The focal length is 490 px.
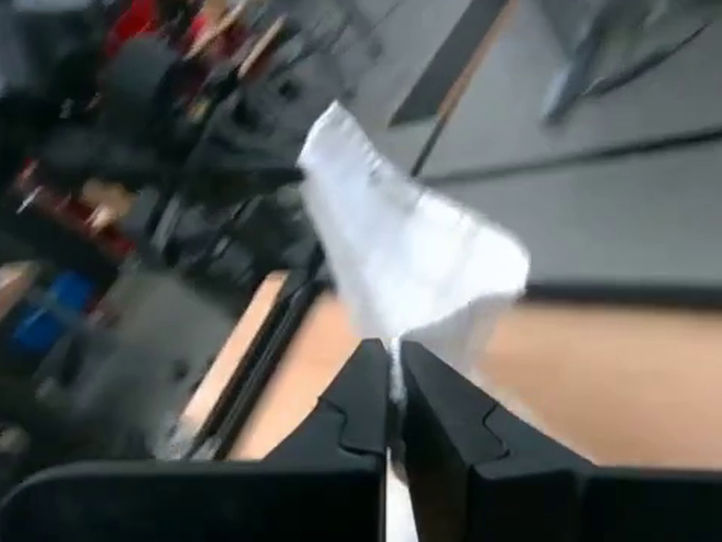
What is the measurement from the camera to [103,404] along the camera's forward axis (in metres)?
3.046

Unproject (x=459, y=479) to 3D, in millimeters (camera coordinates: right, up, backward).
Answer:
(13, -27, -64)

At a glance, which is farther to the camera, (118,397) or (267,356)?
(118,397)

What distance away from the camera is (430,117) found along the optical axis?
2.763 meters

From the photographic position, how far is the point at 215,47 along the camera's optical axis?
3.565 meters

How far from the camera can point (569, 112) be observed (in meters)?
2.045

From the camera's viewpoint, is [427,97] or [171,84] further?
[427,97]

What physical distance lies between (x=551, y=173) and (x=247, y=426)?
5.284 feet

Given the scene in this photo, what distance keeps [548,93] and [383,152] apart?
101.0 centimetres

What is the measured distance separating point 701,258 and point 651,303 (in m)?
1.107

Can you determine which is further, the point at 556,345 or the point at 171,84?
the point at 556,345

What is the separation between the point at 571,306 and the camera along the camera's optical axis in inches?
19.34

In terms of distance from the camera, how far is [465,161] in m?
2.309

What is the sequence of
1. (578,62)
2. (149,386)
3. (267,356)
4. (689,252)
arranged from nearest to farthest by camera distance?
(267,356) → (689,252) → (578,62) → (149,386)

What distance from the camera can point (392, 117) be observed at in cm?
308.5

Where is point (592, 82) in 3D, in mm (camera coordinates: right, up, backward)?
(970, 789, -2064)

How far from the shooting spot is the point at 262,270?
2416 mm

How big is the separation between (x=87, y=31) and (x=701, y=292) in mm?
510

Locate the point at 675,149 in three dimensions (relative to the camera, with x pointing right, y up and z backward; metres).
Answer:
(1.018, 0.394, -1.594)

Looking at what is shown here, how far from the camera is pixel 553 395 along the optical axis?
1.466ft

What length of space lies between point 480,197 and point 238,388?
1.579m

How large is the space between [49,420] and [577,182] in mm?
1754

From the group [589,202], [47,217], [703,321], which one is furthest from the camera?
[47,217]
